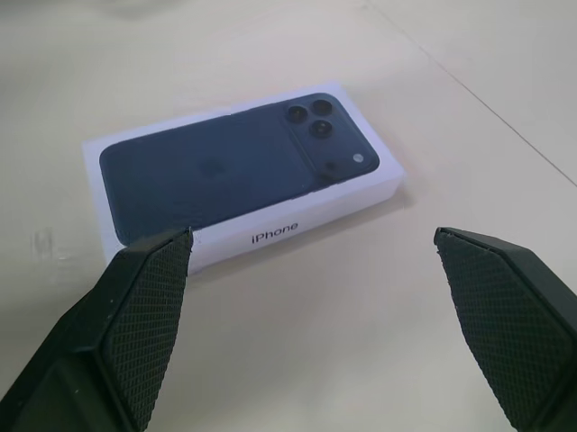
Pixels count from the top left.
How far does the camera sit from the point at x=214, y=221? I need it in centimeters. Depth: 18.7 cm.
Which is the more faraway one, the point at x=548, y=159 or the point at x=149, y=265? The point at x=548, y=159, by depth.
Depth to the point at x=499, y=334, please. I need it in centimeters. That's 7.3 cm.
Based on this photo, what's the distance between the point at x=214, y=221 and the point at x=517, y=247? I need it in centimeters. It comes to 14.1 cm.
